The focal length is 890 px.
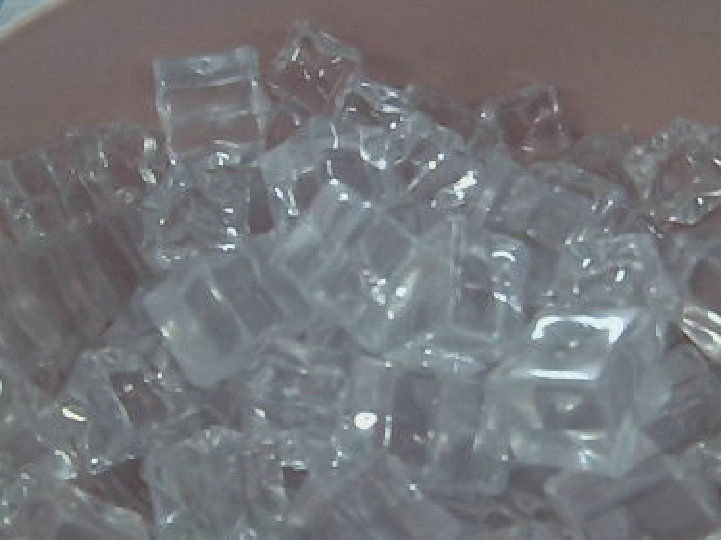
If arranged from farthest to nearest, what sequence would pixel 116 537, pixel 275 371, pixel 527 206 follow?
pixel 527 206, pixel 275 371, pixel 116 537

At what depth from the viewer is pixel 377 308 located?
0.17m

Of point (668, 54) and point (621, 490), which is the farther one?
point (668, 54)

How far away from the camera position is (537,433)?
0.16 metres

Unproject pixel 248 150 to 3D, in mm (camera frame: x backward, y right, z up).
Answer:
(-217, -27, 29)

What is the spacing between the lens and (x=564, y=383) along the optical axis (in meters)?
0.16

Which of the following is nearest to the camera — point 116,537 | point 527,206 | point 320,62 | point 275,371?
point 116,537

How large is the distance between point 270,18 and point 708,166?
112mm

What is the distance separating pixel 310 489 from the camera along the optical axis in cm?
15.1

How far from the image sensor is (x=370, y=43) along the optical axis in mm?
237

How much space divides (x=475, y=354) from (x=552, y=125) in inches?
3.42

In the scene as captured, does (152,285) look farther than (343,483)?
Yes

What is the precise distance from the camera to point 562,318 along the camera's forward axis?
6.64 inches

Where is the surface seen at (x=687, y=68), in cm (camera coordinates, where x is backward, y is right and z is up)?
(-21.5, 7.6, 4.7)

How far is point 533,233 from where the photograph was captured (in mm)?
195

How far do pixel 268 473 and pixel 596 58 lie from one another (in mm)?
135

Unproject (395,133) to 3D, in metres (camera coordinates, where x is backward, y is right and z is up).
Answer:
(-0.213, 0.008, 0.032)

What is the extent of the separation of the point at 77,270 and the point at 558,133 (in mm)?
123

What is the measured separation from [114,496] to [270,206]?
0.08 meters

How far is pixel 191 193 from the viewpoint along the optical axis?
203 mm

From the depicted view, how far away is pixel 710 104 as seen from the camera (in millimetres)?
214

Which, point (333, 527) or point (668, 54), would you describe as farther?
point (668, 54)
